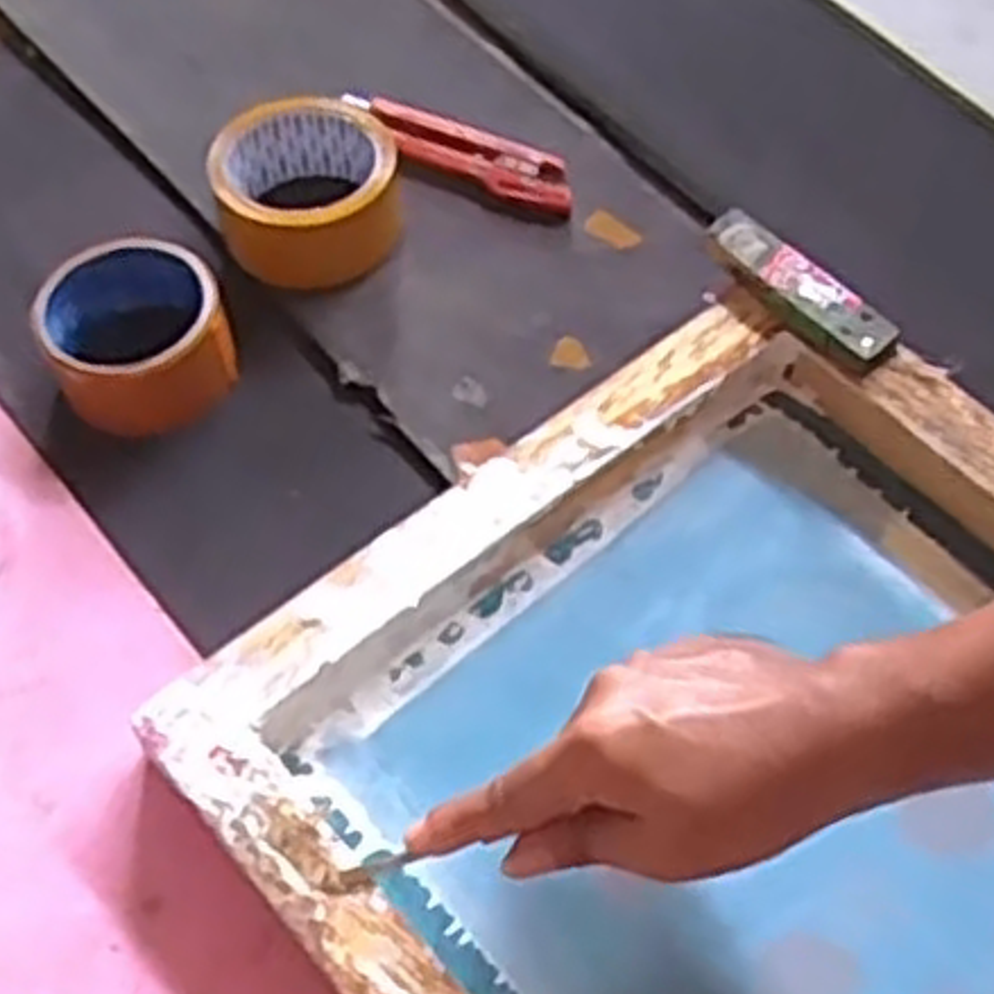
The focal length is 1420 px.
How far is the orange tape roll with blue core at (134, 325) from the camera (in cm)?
70.1
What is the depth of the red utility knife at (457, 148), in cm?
78.7
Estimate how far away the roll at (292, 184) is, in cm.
74.0
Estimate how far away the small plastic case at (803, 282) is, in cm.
68.1
